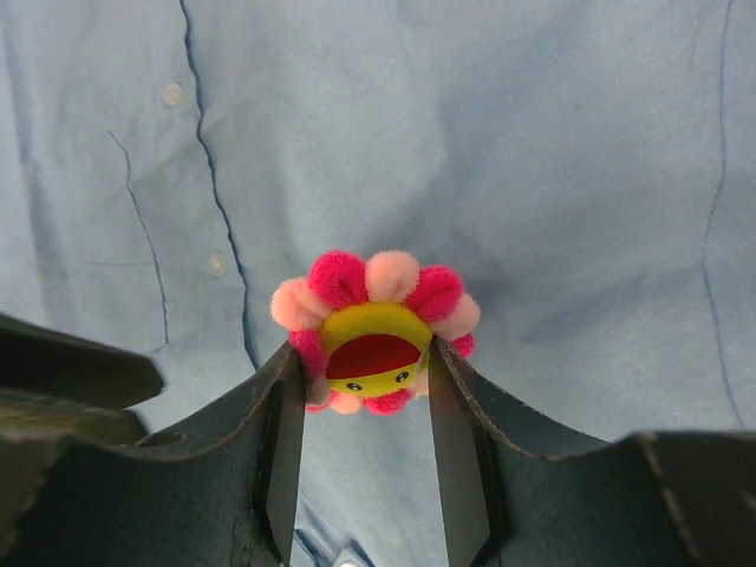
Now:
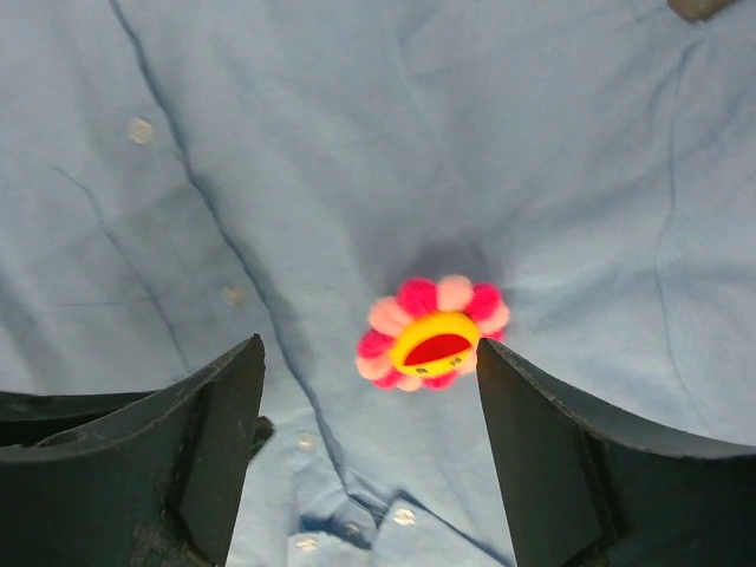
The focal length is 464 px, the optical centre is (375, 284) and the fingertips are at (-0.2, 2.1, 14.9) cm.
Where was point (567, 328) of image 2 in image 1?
[572, 340]
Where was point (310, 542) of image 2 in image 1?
out of view
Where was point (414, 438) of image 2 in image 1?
[364, 475]
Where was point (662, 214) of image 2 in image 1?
[709, 176]
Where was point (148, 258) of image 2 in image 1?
[157, 218]
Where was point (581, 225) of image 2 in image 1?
[589, 192]
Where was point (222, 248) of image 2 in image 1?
[214, 211]
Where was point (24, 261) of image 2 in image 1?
[70, 216]
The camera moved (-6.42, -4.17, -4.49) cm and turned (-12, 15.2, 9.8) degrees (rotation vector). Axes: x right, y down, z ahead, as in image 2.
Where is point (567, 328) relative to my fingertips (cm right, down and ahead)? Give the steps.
Same point in image 1: (572, 340)
Lens distortion: small
Without the rotation = (572, 340) rotated by (12, -15.2, -9.8) degrees = (437, 220)
Disparity in x = 437 − 567 = -130 px
Pixels from centre = 437 − 375 = 62 px
Depth = (focal length × move right − pixels from centre × move ahead) / disparity = (464 × (-6.42) − 62 × (-4.49)) / (-130) = (-2978.88 − (-278.38)) / (-130) = -2700.5 / (-130) = 20.8 cm
Right of the camera = (x − centre x) × depth / focal length = (567 − 375) × 20.8 / 464 = 8.6 cm
Down from the camera = (y − centre y) × depth / focal length = (328 − 284) × 20.8 / 464 = 2.0 cm
Offset = (right, down, depth) − fingertips = (8.6, 2.0, 20.8) − (-0.2, 2.1, 14.9) = (8.8, -0.1, 5.9) cm
Would the fingertips close on that exact spot? no
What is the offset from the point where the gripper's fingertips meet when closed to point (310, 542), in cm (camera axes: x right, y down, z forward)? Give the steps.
Same point in image 1: out of view, so can't triangulate
Depth ≈ 25.9 cm
Right of the camera ≈ -3.7 cm
Down from the camera ≈ 14.6 cm
Offset = (right, down, depth) − fingertips = (-3.7, 14.6, 25.9) − (-0.2, 2.1, 14.9) = (-3.5, 12.5, 11.0) cm
Would the fingertips close on that exact spot? no
